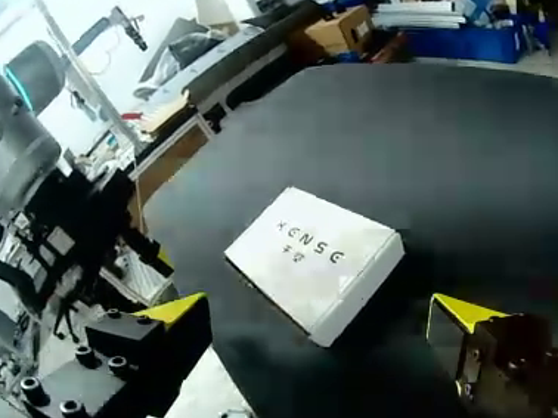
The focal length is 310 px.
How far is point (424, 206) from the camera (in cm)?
39.4
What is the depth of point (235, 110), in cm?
224.5
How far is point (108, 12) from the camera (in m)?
1.338
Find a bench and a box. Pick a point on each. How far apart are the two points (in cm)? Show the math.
Bench: pixel (529, 160), depth ≈ 35.9 cm
Box: pixel (315, 260), depth ≈ 35.4 cm
Offset across the image ≈ 32.3 cm
Depth offset = 35.9 - 35.4 = 0.5 cm
Straight-line distance = √(offset across the image² + depth offset²) = √(32.3² + 0.5²) = 32.3 cm
